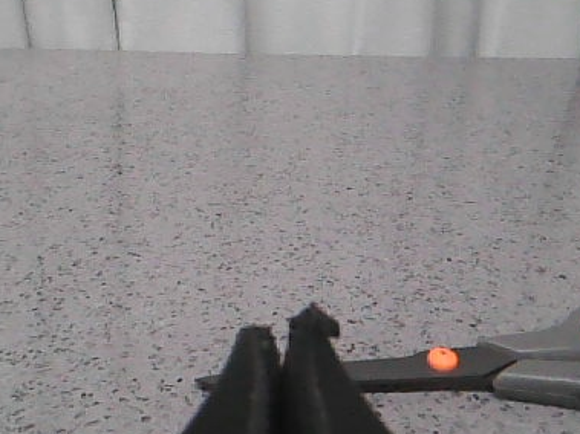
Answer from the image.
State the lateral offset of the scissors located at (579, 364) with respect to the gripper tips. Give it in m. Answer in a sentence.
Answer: I need to move sideways to line up with the scissors located at (579, 364), and the move is 0.099 m right.
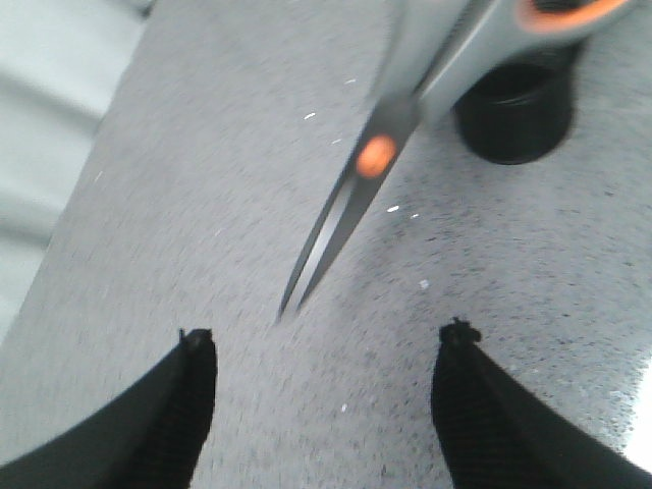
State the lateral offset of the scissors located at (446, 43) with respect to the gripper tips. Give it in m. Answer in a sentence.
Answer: I need to move sideways to line up with the scissors located at (446, 43), and the move is 0.035 m right.
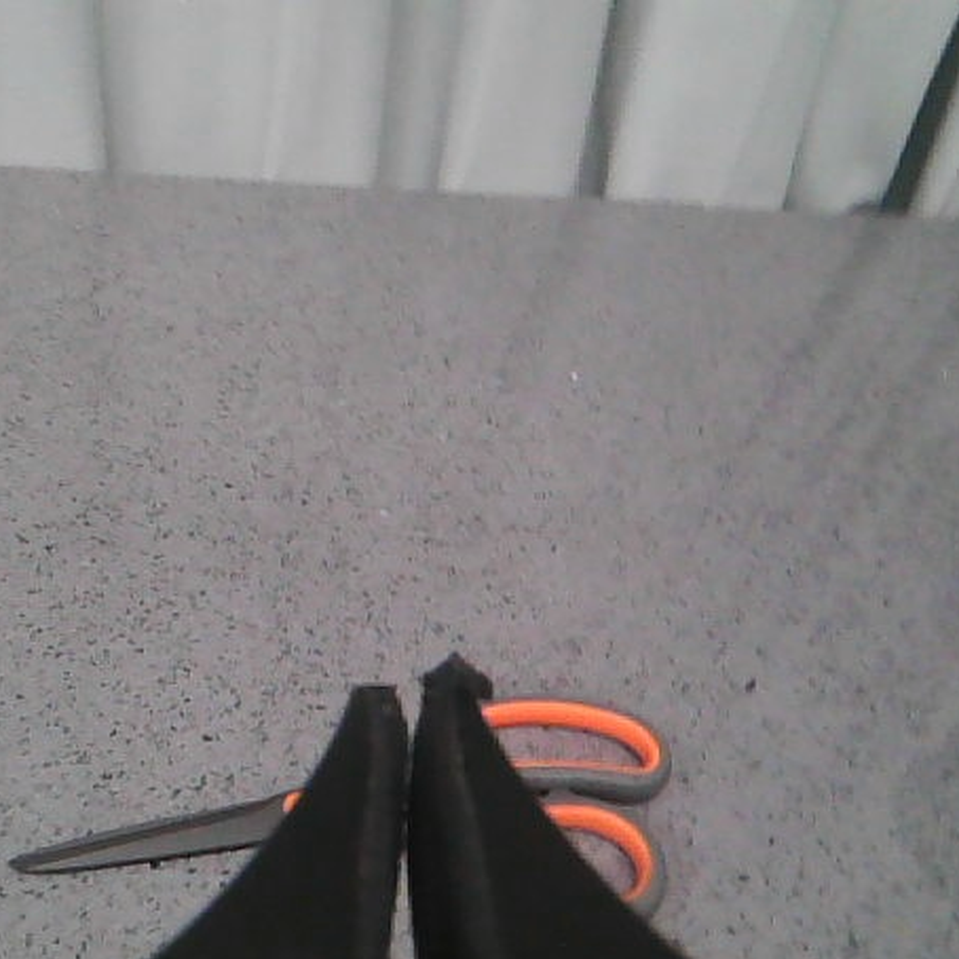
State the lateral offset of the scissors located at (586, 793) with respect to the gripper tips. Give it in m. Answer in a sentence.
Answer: I need to move sideways to line up with the scissors located at (586, 793), and the move is 0.057 m right.
